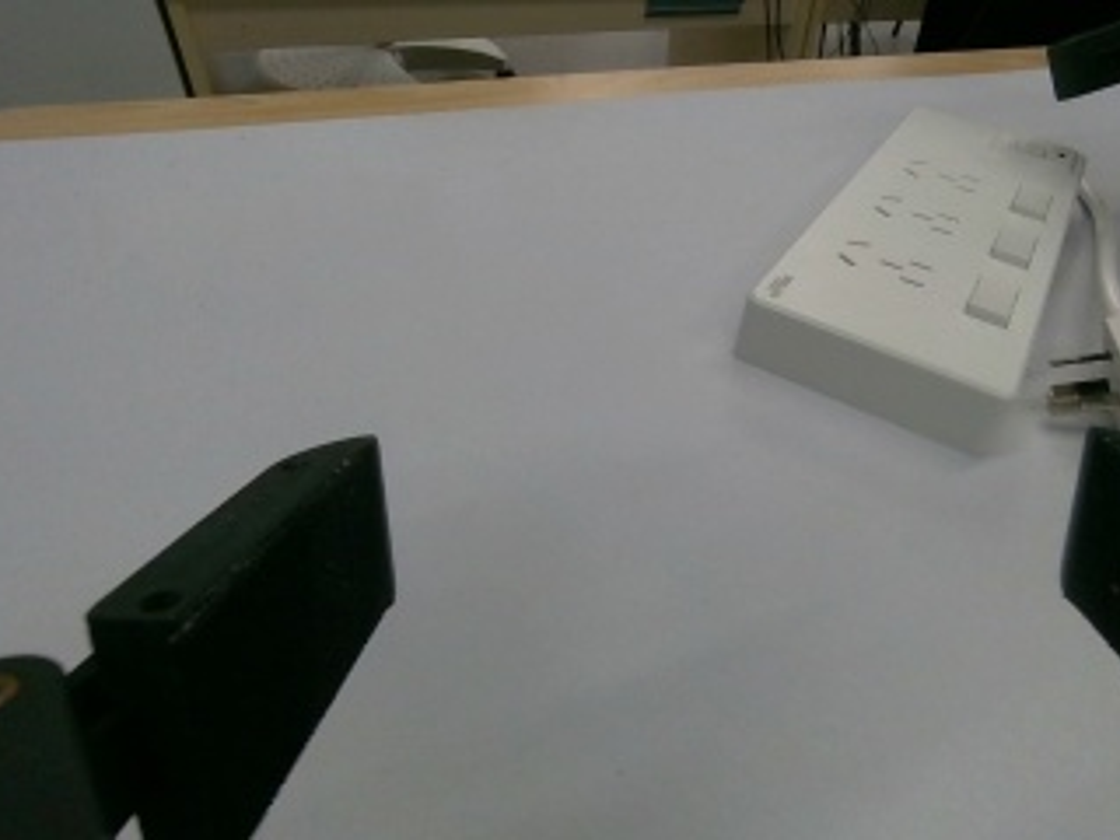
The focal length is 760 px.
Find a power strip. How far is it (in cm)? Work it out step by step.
Location: (890, 316)
Opposite edges: (800, 240), (1039, 305)
Apparent size = √((1039 - 800)² + (305 - 240)²) = 248 px
True size ≈ 8.4 cm
Distance = focal length × true size / apparent size = 760 × 8.4 / 248 = 25.7 cm
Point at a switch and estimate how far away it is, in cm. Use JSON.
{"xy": [995, 292], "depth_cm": 25.7}
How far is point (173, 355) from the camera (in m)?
0.233
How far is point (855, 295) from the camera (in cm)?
24.9
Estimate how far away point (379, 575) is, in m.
0.089
